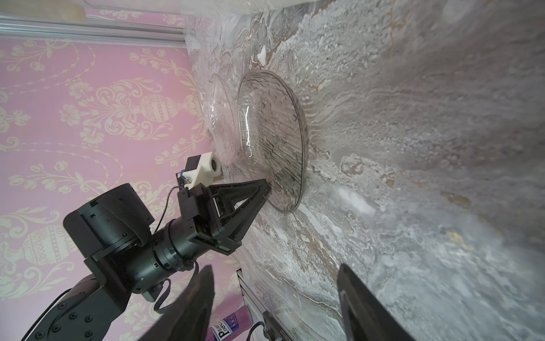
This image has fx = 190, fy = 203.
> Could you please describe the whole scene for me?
A black robotic arm with a gripper reaches over a grey and brown marbled surface, close to round, clear dishes. Behind it is a pink backdrop with an ornate pale floral pattern, and the view appears turned on its side. Two dark gripper fingers are visible at the edge of the photo nearest the camera.
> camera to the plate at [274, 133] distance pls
9.2 inches
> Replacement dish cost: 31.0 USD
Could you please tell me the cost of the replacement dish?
The replacement dish costs 31.0 USD.
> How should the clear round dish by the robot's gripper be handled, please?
Gently, by the rim.
